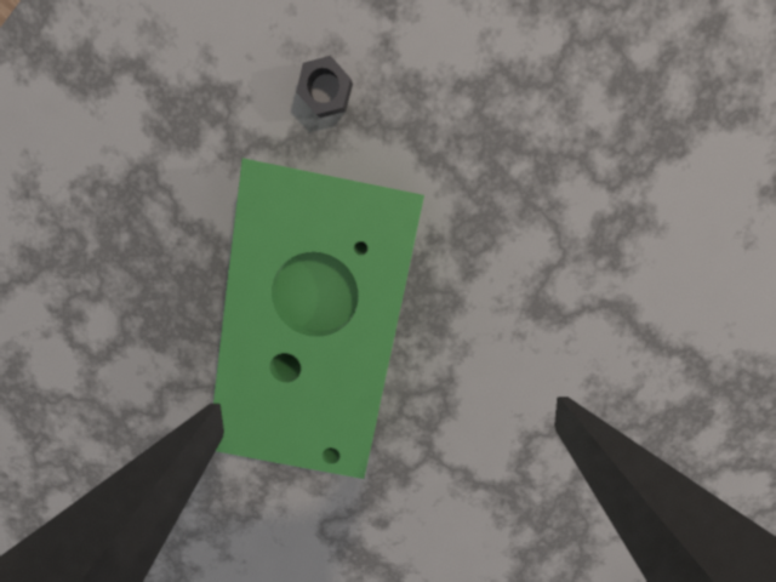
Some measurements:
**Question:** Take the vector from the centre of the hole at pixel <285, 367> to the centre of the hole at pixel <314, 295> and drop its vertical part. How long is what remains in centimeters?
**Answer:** 4 cm.

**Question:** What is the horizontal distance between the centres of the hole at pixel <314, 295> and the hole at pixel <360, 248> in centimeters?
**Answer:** 3 cm.

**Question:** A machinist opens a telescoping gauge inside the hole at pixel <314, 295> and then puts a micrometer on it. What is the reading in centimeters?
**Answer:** 5 cm.

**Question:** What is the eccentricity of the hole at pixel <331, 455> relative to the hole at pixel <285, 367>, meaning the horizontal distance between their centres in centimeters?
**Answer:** 6 cm.

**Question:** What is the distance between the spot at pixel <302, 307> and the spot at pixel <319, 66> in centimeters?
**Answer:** 13 cm.

